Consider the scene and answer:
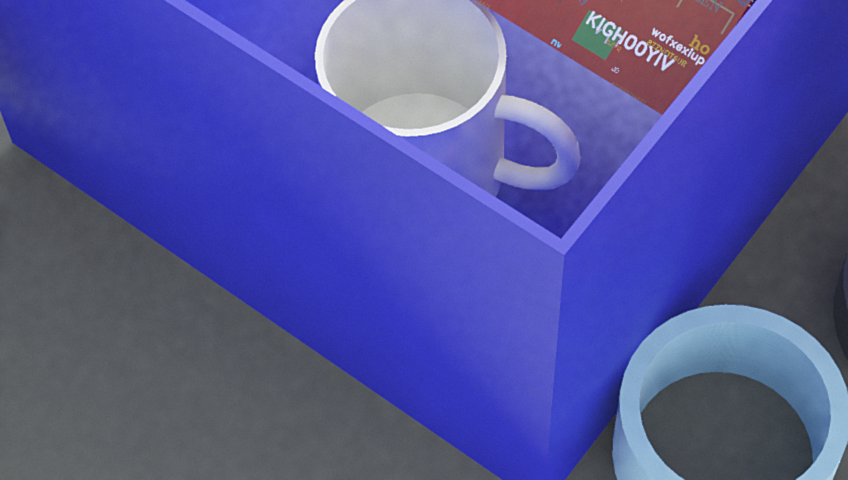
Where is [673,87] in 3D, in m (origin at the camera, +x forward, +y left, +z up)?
(0.800, -0.100, 0.061)

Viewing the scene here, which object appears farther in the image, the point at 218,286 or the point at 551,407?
the point at 218,286

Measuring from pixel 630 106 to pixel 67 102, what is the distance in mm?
259

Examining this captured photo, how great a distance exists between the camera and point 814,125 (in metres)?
0.866

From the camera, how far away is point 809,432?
2.745ft

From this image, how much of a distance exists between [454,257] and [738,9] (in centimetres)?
18.1

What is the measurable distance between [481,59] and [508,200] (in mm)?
68

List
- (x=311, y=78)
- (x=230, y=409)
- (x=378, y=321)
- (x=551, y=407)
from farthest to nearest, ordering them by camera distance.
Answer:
(x=311, y=78) > (x=230, y=409) > (x=378, y=321) > (x=551, y=407)

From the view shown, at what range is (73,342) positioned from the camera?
34.17 inches

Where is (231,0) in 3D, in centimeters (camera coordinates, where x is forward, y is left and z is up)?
(95.1, 9.2, 11.4)

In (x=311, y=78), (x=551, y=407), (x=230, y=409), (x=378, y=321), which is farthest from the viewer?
(x=311, y=78)

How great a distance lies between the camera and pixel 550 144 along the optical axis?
90.8 centimetres

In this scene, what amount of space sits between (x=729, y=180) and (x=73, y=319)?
294 mm

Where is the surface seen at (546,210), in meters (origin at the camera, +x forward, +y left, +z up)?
(0.891, -0.055, 0.013)

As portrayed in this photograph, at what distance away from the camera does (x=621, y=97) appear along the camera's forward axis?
3.016 feet

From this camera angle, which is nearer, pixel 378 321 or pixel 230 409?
pixel 378 321

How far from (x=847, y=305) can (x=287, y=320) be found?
23.7 cm

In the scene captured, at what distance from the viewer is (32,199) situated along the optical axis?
903 millimetres

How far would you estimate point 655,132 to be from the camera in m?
0.655

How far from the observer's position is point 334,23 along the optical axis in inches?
32.91

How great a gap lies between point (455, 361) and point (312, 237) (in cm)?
7.3

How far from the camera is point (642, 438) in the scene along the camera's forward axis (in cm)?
78.8
